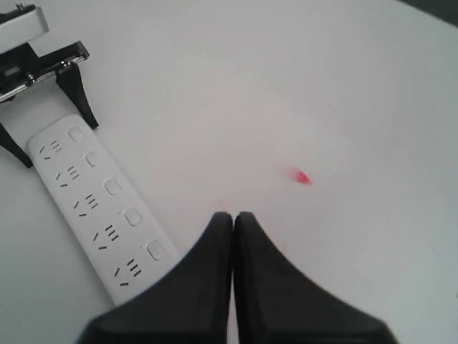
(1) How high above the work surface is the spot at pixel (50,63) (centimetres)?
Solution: 7
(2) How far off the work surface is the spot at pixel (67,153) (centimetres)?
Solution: 3
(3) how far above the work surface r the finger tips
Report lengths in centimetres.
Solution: 23
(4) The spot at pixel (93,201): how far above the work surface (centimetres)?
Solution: 3
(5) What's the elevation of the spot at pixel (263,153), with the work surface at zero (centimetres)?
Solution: 0
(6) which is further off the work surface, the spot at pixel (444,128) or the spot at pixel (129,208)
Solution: spot at pixel (129,208)
